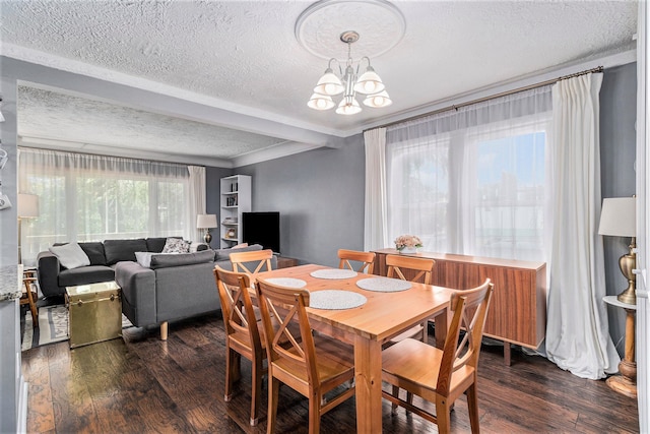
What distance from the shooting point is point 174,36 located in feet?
7.07

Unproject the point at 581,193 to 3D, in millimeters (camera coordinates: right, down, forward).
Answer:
(2087, -190, 2488)

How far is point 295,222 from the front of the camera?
562 centimetres

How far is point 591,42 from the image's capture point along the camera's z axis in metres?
2.28

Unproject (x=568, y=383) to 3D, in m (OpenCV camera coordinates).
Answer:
(1.82, 1.25, 2.29)

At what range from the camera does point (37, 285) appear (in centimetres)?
452

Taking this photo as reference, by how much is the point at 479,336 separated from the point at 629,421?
1251mm

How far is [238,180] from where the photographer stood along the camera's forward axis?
651cm

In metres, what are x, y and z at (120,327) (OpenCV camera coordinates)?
(-2.09, 1.13, 3.12)

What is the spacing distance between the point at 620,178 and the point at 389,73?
205 centimetres

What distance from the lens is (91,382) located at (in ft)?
7.57

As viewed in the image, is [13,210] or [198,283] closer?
[13,210]

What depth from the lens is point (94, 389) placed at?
87.2 inches

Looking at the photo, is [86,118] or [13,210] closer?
[13,210]

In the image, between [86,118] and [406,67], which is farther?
[86,118]

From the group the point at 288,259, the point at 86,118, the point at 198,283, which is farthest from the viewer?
the point at 288,259

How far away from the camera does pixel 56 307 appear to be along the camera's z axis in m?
4.09

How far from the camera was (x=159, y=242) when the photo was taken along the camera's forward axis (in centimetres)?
588

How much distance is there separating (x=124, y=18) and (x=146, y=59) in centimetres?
55

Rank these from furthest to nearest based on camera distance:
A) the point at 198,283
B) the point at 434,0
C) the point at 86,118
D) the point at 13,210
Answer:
the point at 86,118
the point at 198,283
the point at 13,210
the point at 434,0

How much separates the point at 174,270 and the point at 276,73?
2220mm

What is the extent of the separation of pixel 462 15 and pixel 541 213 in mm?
1874

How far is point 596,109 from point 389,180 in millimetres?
2091
